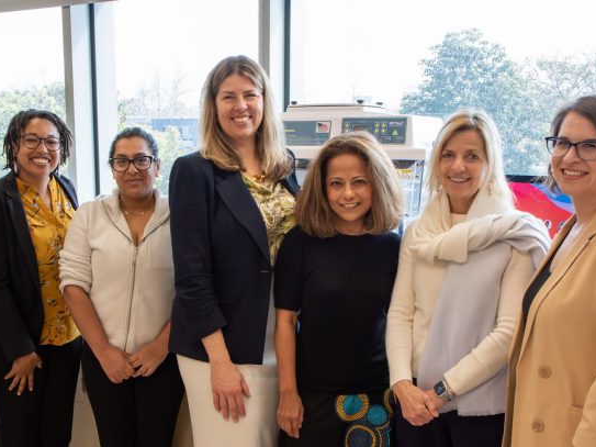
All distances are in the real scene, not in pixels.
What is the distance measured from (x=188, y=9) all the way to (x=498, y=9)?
1.54 metres

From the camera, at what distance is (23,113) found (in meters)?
2.00

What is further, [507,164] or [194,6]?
[194,6]

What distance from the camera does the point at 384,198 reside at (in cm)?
162

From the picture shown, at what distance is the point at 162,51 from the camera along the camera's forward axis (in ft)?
10.6

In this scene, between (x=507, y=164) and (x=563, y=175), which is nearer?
(x=563, y=175)

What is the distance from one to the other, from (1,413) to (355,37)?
2143 millimetres

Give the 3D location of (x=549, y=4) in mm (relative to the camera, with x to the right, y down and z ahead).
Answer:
(1002, -875, 2517)

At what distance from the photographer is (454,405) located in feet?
4.95

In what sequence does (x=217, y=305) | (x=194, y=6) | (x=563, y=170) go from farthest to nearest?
(x=194, y=6)
(x=217, y=305)
(x=563, y=170)

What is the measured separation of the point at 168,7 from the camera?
3172 millimetres

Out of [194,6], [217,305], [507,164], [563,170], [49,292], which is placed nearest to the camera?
[563,170]

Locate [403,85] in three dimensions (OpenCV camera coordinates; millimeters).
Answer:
(469, -620, 2766)

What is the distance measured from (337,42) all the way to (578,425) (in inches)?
81.8

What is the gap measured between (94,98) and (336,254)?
2.21 meters

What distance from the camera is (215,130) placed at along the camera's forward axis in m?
1.69

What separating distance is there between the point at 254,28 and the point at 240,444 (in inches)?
81.0

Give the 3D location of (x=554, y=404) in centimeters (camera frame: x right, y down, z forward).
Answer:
(53, 38, 132)

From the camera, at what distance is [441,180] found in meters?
1.62

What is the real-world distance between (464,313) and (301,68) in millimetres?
1757

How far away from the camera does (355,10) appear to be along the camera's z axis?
2.84 m

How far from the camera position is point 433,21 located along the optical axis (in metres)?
2.70
